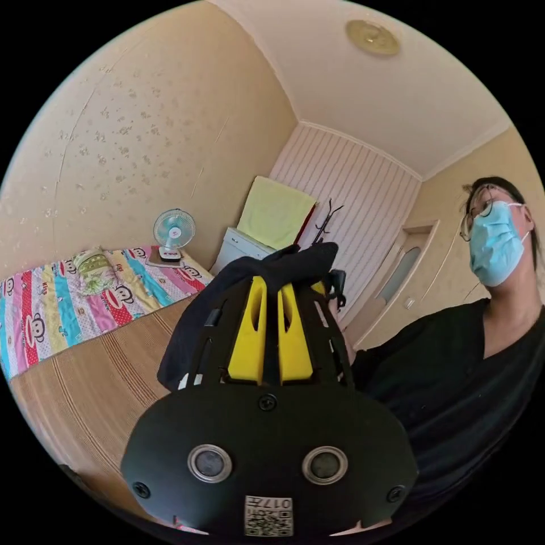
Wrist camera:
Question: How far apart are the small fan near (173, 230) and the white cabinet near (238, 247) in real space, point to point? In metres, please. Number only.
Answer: 1.4

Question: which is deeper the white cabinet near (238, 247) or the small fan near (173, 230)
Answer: white cabinet

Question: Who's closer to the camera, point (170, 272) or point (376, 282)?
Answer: point (170, 272)

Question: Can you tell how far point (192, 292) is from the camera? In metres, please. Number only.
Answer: 1.3

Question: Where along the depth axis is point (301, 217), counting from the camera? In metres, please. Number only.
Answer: 2.5

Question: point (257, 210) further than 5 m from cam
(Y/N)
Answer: N

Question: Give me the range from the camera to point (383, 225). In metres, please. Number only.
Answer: 2.3

